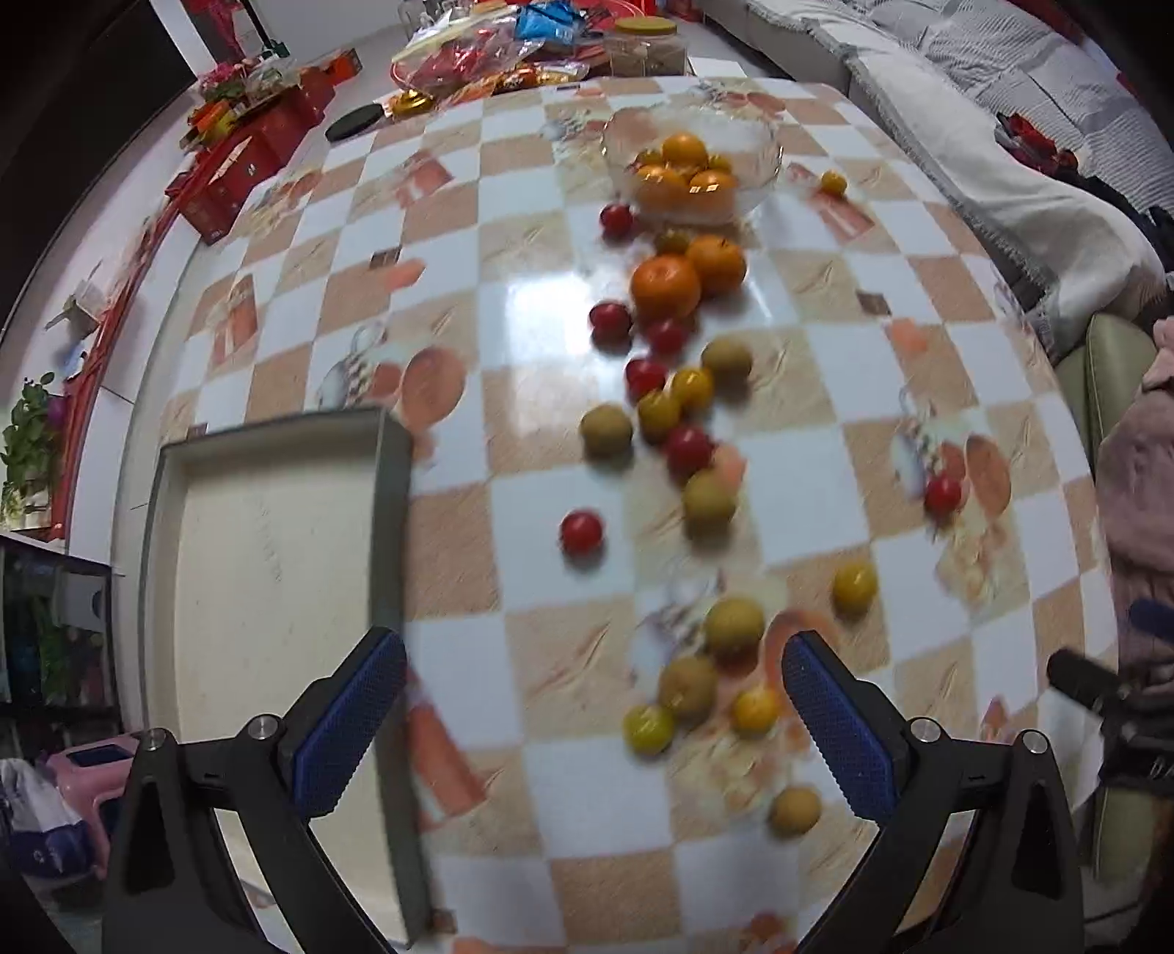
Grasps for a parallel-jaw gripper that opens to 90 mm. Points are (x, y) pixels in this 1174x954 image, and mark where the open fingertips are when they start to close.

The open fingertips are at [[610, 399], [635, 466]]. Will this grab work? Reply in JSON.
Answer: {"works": true}

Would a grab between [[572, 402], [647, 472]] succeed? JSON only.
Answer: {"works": true}

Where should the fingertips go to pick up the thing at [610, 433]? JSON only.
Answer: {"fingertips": [[560, 441], [654, 432]]}

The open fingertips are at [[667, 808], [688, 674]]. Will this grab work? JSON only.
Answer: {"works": false, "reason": "finger_hits_object"}

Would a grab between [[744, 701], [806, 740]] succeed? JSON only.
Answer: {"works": false, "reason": "misses"}

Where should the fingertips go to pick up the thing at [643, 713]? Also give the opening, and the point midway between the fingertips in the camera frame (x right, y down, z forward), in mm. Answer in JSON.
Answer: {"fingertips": [[627, 667], [704, 732]], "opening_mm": 48, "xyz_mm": [34, 90, 187]}

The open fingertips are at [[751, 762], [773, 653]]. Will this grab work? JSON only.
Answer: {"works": true}

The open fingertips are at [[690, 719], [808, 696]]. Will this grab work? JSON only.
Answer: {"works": false, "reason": "blocked"}

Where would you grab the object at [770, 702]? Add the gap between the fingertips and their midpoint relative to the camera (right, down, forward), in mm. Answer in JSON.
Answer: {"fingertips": [[743, 748], [757, 666]], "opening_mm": 40, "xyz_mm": [73, 96, 184]}

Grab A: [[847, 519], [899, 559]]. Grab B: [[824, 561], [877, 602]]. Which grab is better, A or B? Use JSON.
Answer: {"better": "B", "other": "misses"}

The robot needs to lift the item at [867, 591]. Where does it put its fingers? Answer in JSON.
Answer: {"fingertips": [[842, 542], [853, 629]]}

